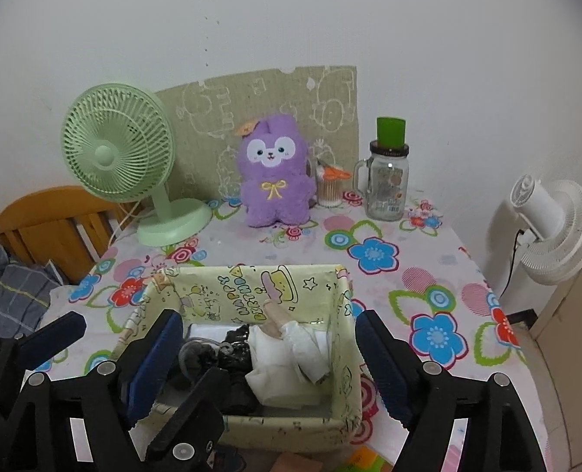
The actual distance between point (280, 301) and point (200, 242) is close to 26.4 centimeters.
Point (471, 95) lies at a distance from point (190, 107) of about 64.2 centimeters.
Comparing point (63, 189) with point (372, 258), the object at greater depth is point (63, 189).
